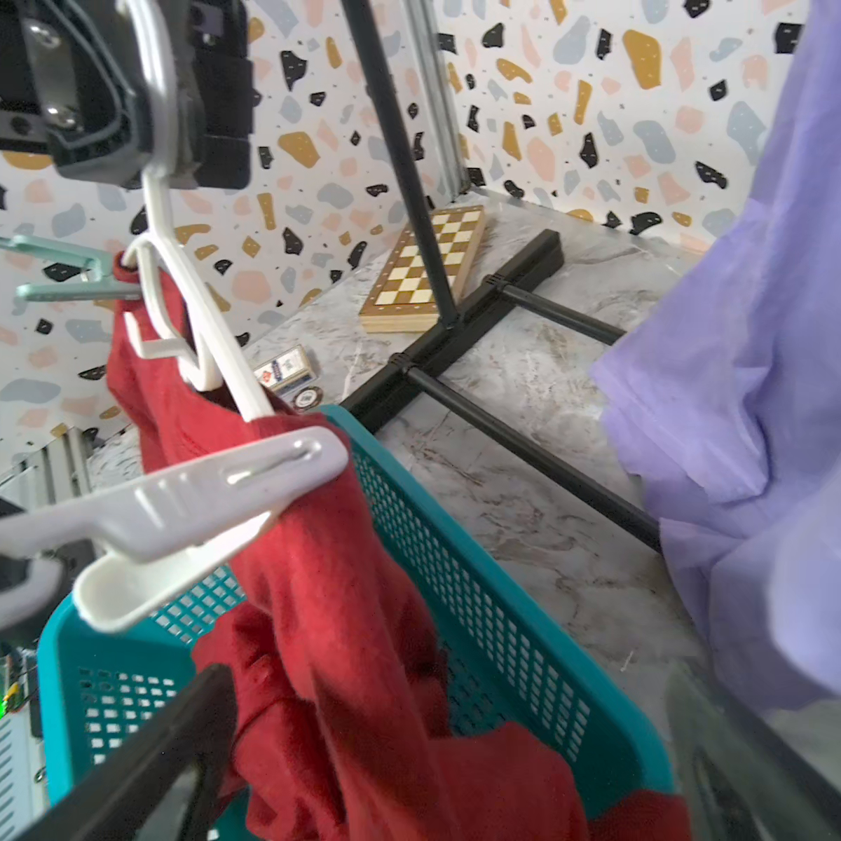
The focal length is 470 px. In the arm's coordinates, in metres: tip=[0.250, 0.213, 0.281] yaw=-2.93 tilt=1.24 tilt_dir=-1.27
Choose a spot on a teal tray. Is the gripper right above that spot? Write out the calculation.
Teal tray: at (524, 675)
Where the gripper would land: (554, 834)
Error right in the image ≈ -0.006 m
Error up in the image ≈ 0.068 m
Image right, in the arm's axes = (cos(yaw), sin(yaw)) = (cos(-2.93), sin(-2.93)) = (-0.978, -0.210)
Image up, in the arm's axes = (-sin(yaw), cos(yaw)) = (0.210, -0.978)
Move = error right * image right + error up * image up = -0.006 * (-0.978, -0.210) + 0.068 * (0.210, -0.978) = (0.020, -0.065) m
Target = tip + move = (0.250, 0.213) + (0.020, -0.065) = (0.270, 0.148) m
Distance to move = sqrt(0.020^2 + (-0.065)^2) = 0.068 m
Lined up (within 0.02 m)? 0.068 >= 0.02, so no
